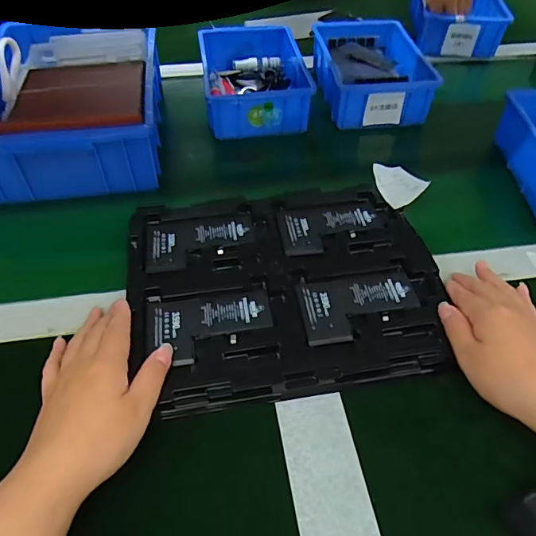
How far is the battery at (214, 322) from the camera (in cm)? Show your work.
Edge pixels: (147, 336), (273, 322)
Physical span: about 10.3 cm
Apparent span = sqrt((273 - 147)^2 + (336 - 322)^2) = 127 px
Focal length: about 450 px
Depth = focal length * physical span / apparent span = 450 * 10.3 / 127 = 36.5 cm
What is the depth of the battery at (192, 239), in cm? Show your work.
Edge pixels: (146, 249), (254, 236)
Physical span: about 10.4 cm
Apparent span = sqrt((254 - 146)^2 + (249 - 236)^2) = 109 px
Depth = focal length * physical span / apparent span = 450 * 10.4 / 109 = 42.9 cm
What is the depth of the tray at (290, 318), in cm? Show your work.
Edge pixels: (132, 316), (443, 282)
Physical span: about 27.9 cm
Apparent span = sqrt((443 - 132)^2 + (316 - 282)^2) = 313 px
Depth = focal length * physical span / apparent span = 450 * 27.9 / 313 = 40.1 cm
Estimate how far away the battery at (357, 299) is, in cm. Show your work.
Edge pixels: (302, 317), (419, 301)
Physical span: about 10.1 cm
Apparent span = sqrt((419 - 302)^2 + (317 - 301)^2) = 118 px
Depth = focal length * physical span / apparent span = 450 * 10.1 / 118 = 38.5 cm
